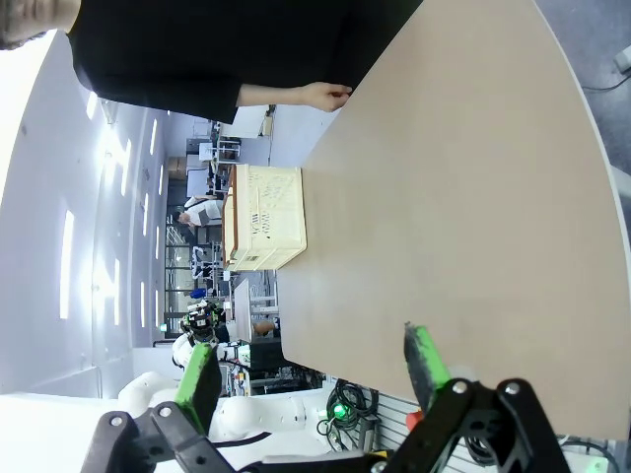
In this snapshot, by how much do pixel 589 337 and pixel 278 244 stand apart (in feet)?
2.682

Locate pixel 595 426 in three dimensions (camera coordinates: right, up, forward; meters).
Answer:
(0.262, -0.169, 0.224)

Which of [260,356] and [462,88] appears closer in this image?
[462,88]

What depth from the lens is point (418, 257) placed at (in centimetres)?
51.7

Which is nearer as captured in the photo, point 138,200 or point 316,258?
point 316,258

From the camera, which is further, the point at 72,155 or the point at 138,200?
the point at 138,200

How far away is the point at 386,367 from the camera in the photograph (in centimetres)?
60.0

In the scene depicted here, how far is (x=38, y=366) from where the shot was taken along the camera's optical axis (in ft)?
8.239

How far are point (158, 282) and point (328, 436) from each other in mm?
4699

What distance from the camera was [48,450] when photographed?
121.3 centimetres

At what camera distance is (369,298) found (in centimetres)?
66.4

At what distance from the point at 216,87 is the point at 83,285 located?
3.872 meters

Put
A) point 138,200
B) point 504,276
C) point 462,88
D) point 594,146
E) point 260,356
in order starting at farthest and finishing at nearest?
point 138,200
point 260,356
point 462,88
point 504,276
point 594,146

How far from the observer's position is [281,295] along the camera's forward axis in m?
1.299

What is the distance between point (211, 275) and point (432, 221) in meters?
5.351

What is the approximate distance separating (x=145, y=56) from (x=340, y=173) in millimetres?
538

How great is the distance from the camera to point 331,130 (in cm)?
84.0

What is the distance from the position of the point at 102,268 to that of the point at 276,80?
14.032 ft

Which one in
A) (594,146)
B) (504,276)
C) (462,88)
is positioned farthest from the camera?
(462,88)

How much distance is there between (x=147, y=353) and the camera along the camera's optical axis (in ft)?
16.324

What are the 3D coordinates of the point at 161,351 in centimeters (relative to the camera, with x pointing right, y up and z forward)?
(-240.5, -168.7, 510.3)

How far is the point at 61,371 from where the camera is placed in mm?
2897

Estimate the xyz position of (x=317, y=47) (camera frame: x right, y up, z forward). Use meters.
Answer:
(0.010, 0.464, 0.755)
